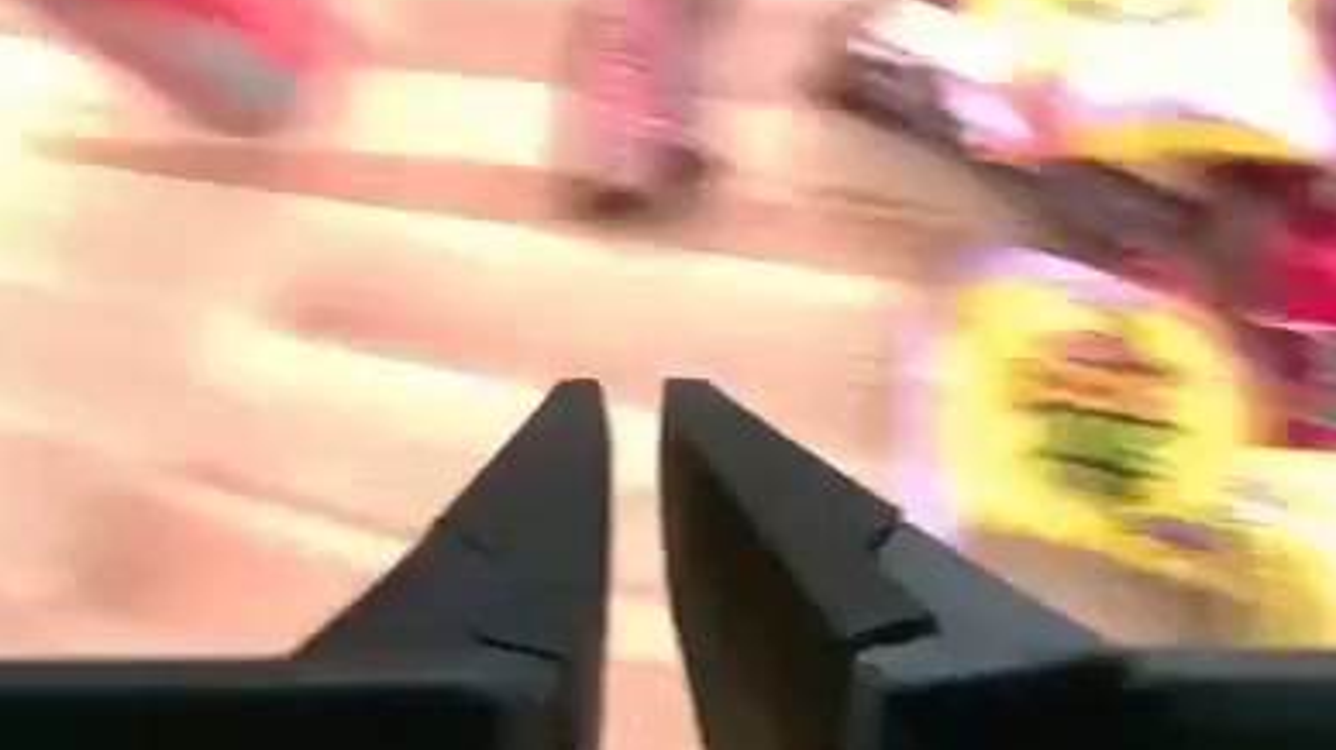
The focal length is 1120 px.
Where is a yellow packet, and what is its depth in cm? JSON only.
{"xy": [1093, 387], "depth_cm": 23.6}
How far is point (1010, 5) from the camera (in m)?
0.27
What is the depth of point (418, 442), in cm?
30.2
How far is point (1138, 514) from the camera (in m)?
0.23
